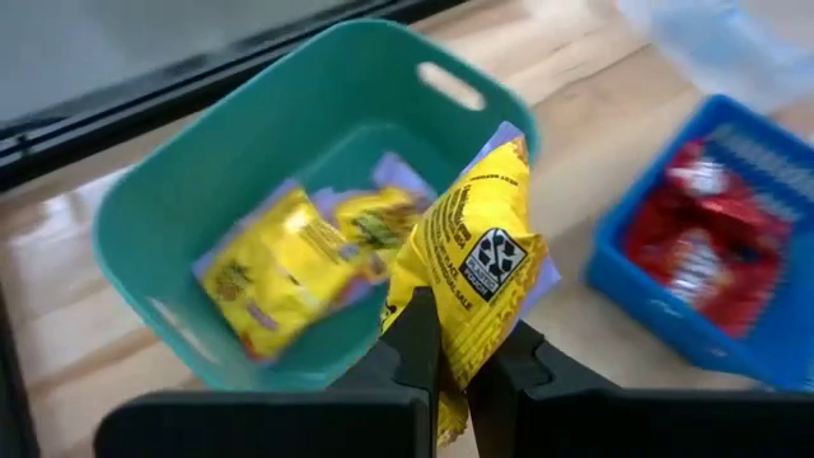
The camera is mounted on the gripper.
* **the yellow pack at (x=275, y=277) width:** 7.9 centimetres
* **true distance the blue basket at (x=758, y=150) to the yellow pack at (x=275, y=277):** 31.2 centimetres
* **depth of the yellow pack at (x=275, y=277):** 22.9 centimetres
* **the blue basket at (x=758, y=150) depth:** 26.3 centimetres
